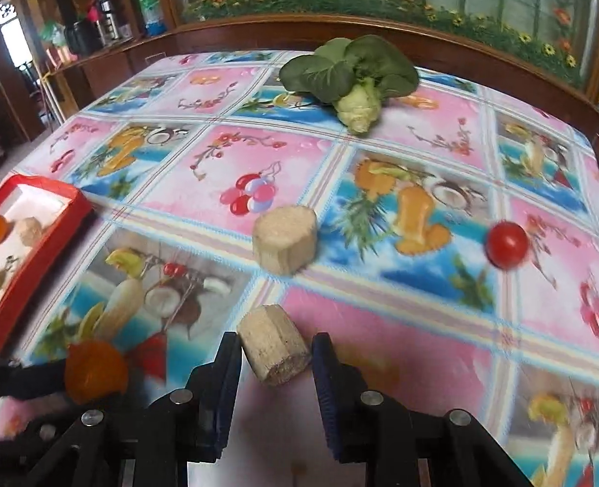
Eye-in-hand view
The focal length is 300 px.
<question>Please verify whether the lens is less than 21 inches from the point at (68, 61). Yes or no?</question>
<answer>no</answer>
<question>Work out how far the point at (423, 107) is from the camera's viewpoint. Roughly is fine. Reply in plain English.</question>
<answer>About 11 inches.</answer>
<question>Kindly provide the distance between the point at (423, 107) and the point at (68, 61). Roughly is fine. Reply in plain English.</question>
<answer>Close to 76 inches.</answer>
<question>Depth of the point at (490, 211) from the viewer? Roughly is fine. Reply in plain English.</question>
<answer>8 inches, roughly.</answer>
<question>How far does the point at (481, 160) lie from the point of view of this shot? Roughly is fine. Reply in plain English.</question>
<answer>Around 9 inches.</answer>
